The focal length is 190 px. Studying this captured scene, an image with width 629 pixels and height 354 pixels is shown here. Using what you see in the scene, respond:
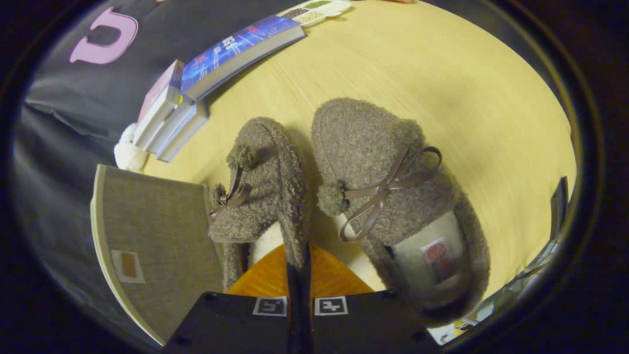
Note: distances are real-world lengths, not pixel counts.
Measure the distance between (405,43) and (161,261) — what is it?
0.44 m

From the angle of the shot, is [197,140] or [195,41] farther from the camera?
[195,41]

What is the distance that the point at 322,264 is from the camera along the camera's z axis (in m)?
0.11

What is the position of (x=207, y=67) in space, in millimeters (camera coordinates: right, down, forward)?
(-194, -232, 261)

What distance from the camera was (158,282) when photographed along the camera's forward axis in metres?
0.12

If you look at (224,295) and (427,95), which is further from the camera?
(427,95)

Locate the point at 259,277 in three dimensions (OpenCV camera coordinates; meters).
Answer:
(-0.029, 0.064, 0.091)

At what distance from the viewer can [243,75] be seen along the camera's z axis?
0.30 meters

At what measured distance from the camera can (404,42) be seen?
0.626 feet

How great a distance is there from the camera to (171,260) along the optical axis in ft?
0.51

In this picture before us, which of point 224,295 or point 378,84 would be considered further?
point 378,84

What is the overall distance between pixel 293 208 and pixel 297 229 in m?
0.02

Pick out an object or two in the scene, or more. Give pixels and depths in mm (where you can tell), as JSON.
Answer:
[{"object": "storage box", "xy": [154, 236], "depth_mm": 149}, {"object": "table", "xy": [449, 82], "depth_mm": 164}, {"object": "small compartment tray", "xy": [316, 10]}]

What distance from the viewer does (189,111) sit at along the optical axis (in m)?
0.29

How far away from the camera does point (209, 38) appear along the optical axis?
425 mm

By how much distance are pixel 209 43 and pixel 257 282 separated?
78.5 cm

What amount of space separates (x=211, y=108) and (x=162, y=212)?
250 mm

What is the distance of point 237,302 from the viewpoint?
0.06 m
